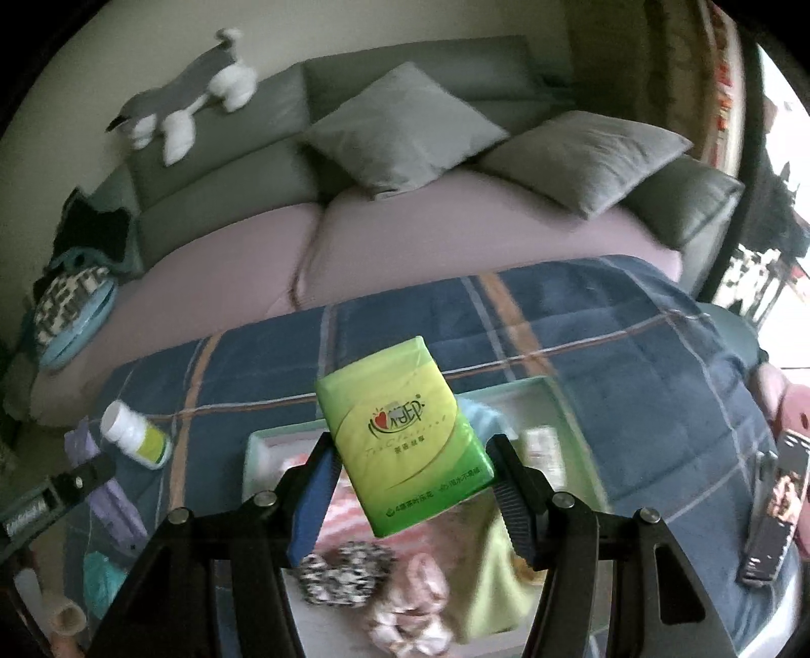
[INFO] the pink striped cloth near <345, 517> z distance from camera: 21.3 centimeters
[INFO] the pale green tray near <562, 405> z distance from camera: 24.9 centimeters
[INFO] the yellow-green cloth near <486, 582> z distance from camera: 17.3 centimeters
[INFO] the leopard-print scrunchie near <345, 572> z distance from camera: 17.5 centimeters
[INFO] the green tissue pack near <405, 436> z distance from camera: 10.1 centimeters
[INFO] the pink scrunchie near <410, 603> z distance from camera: 16.7 centimeters
